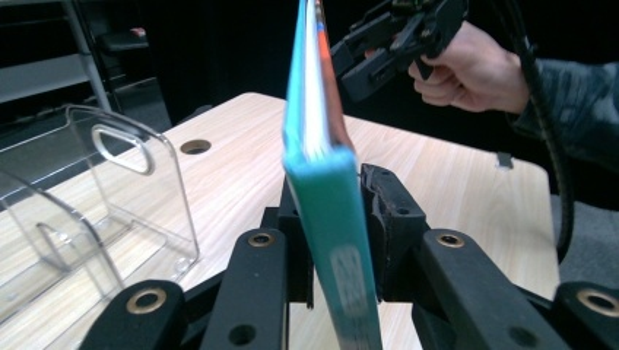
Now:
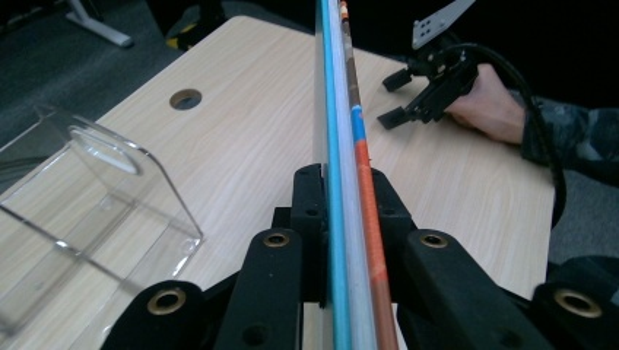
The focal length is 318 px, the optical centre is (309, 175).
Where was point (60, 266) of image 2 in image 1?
[41, 279]
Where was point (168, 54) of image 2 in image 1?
hidden
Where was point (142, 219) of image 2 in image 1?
[137, 239]
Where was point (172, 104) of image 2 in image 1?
[183, 150]
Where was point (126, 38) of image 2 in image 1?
hidden
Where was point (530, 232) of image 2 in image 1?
[535, 262]
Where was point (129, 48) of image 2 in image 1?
hidden
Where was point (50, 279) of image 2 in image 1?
[26, 291]
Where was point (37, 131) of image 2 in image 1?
[62, 134]
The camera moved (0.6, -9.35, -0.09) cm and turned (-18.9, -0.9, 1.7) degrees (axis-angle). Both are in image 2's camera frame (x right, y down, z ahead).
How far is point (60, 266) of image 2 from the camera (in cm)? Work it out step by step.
In image 1: (41, 279)
Lens distortion: small
With the camera's turn undone = (41, 279) rotated by (18.9, 0.9, -1.7) degrees = (65, 177)
Shift in y = 177 - 266 = -89 px
Pixels from centre = 177 - 175 = 2 px
Depth = (focal length * move down - pixels from centre * move ahead) / shift = (318 * (-9.35) - 2 * (-0.09)) / (-89) = (-2973.3 - (-0.18)) / (-89) = -2973.12 / (-89) = 33.4 cm
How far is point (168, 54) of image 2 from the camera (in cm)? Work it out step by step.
In image 1: hidden, so can't triangulate
Depth by eye ≈ 162.3 cm
